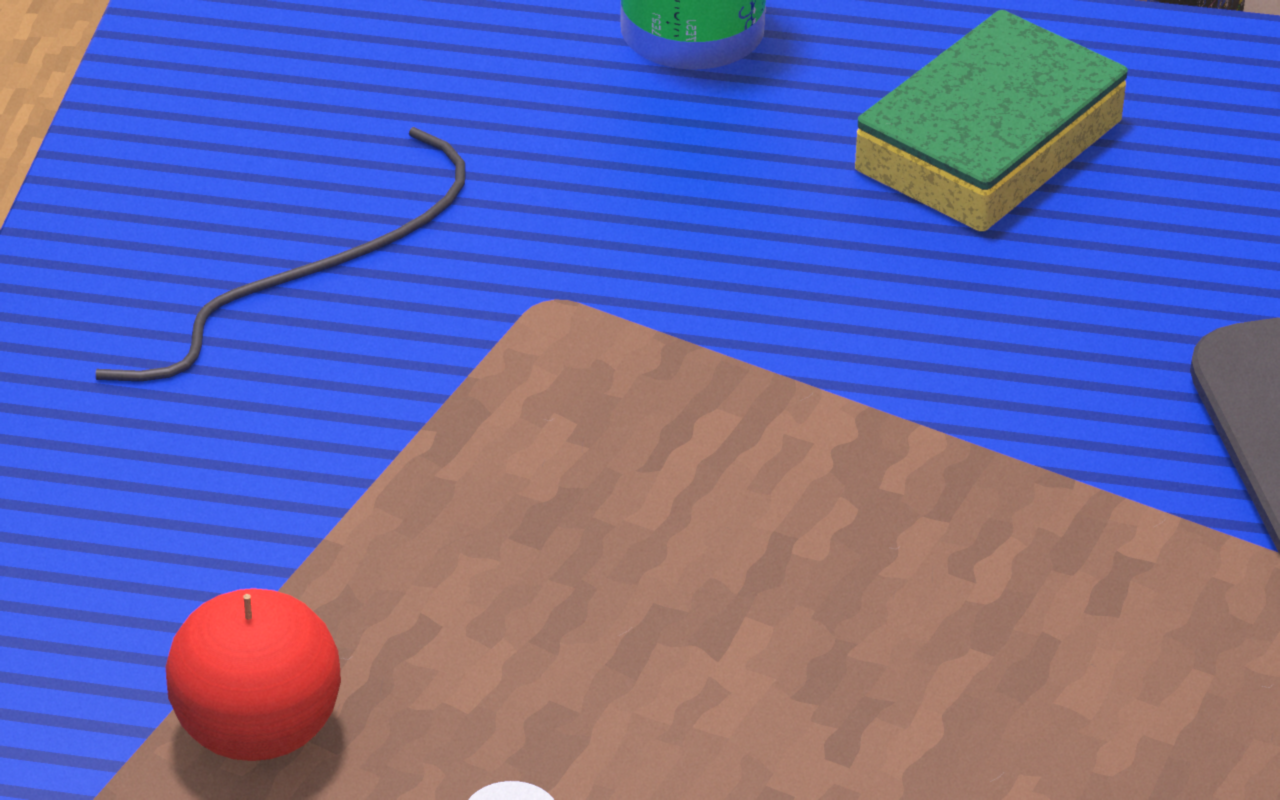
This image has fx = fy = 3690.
Pixel <238, 594> vs the sponge located at <990, 119>, which is nearer the lens? Return JSON. Answer: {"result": "pixel <238, 594>"}
Camera-to-pixel <720, 42> range, in meters? Return JSON. Answer: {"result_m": 1.64}
Report the point-to-point distance between pixel <273, 693> and the sponge located at <990, 119>. [meters] Return JSON. Answer: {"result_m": 0.46}
At what distance from the camera does pixel <1167, 195> appear, in meters? Return JSON. Answer: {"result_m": 1.58}
Work out how far pixel <403, 145> is from the camera's viewpoint. [meters] Return JSON. Answer: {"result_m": 1.61}
How far off is pixel <273, 693> from whoever took this picture, in meters? Return JSON. Answer: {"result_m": 1.29}
